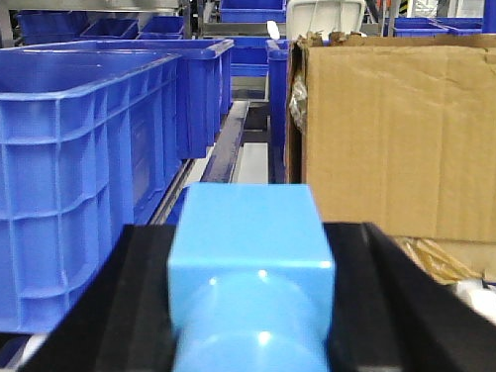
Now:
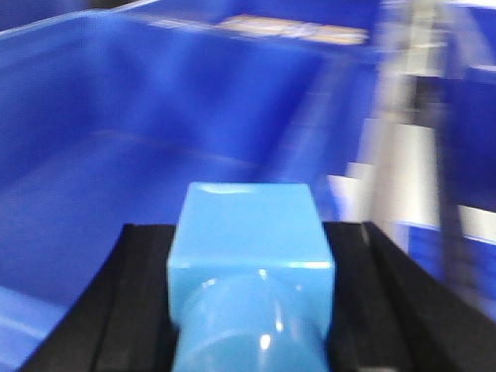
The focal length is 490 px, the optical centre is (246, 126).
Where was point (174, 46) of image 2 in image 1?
[40, 67]
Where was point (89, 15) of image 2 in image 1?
out of view
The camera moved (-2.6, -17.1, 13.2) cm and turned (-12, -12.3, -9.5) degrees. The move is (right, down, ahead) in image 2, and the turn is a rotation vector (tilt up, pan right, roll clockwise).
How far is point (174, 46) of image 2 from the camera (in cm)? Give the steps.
In image 1: (40, 67)
Lens distortion: small
Corrected for the turn = (40, 67) rotated by (12, 12.3, 9.5) degrees = (168, -59)
Disparity in y = -59 - 46 = -105 px
Pixels from centre = -59 - 126 = -185 px
Depth = (focal length × move down - pixels from centre × move ahead) / disparity = (490 × (-17.1) - (-185) × 13.2) / (-105) = (-8379 - (-2442)) / (-105) = -5937 / (-105) = 56.5 cm
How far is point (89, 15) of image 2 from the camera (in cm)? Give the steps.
In image 1: out of view, so can't triangulate
Depth ≈ 57.6 cm
